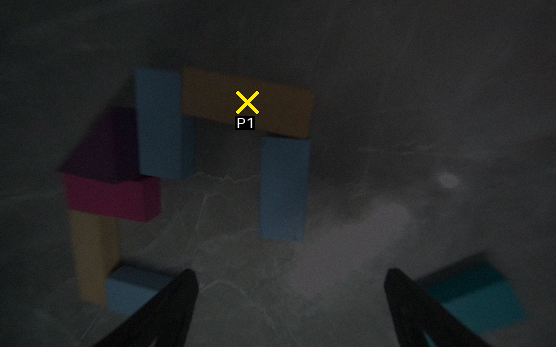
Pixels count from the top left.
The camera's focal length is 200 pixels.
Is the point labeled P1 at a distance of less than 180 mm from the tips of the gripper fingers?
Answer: Yes
